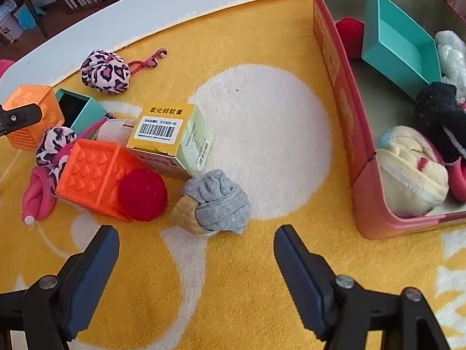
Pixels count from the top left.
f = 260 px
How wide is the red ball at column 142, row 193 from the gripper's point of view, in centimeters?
The red ball at column 142, row 193 has a width of 3.8 centimeters.

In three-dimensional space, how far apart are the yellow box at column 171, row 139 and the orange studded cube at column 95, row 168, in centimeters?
The distance from the yellow box at column 171, row 139 to the orange studded cube at column 95, row 168 is 6.7 centimeters.

